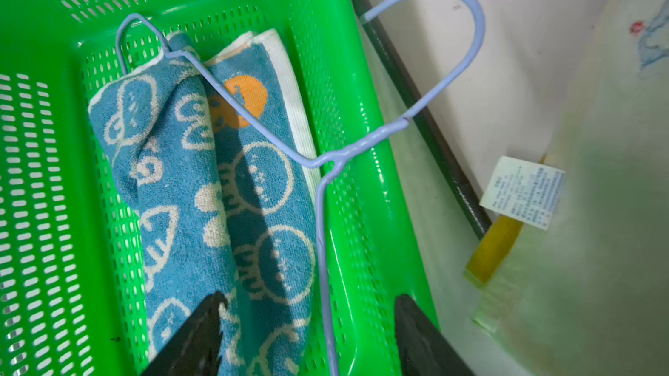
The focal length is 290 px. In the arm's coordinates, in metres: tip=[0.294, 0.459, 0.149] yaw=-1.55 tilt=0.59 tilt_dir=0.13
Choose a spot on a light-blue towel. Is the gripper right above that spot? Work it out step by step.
Light-blue towel: pixel (217, 194)
Spot straight below the gripper: (319, 244)
Offset right in the image ≈ -0.066 m
Offset up in the image ≈ 0.031 m
Image right, in the arm's axes = (cos(yaw), sin(yaw)) = (cos(-1.55), sin(-1.55)) = (0.021, -1.000)
Image up, in the arm's axes = (-sin(yaw), cos(yaw)) = (1.000, 0.021)
Move = offset right × image right + offset up × image up = -0.066 × (0.021, -1.000) + 0.031 × (1.000, 0.021) = (0.030, 0.067) m
Goal = tip + move = (0.294, 0.459) + (0.030, 0.067) = (0.324, 0.526) m
Length of the move = √(0.030² + 0.067²) = 0.073 m
Lined up (within 0.02 m)? 0.073 ≥ 0.02, so no
